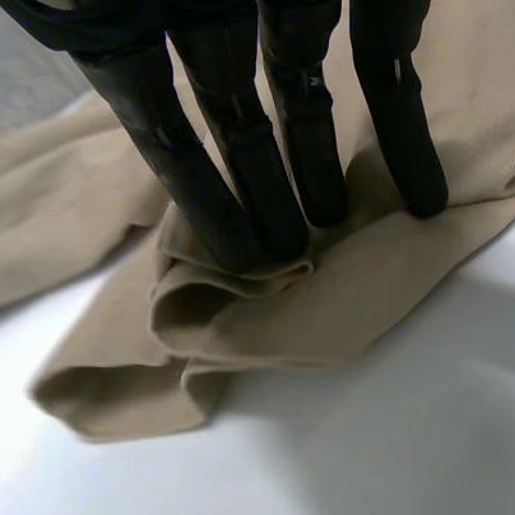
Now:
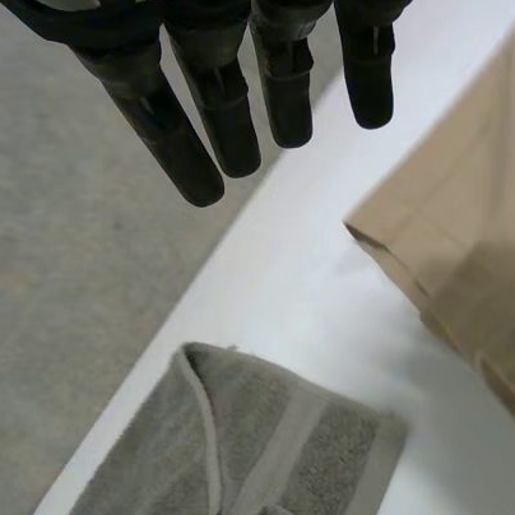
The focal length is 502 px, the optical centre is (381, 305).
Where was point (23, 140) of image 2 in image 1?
out of view
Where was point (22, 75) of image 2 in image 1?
out of view
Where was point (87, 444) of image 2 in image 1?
out of view
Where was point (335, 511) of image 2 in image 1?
out of view
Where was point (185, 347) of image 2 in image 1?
out of view
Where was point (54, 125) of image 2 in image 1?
out of view
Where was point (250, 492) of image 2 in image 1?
out of view
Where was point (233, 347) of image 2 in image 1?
out of view
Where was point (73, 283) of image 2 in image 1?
out of view
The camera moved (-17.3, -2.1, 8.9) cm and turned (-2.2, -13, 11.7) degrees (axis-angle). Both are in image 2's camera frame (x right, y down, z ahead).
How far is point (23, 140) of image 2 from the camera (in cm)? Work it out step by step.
In image 1: out of view, so can't triangulate
Depth: about 48.1 cm
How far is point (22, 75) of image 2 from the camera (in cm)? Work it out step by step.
In image 1: out of view, so can't triangulate
Depth: about 47.1 cm
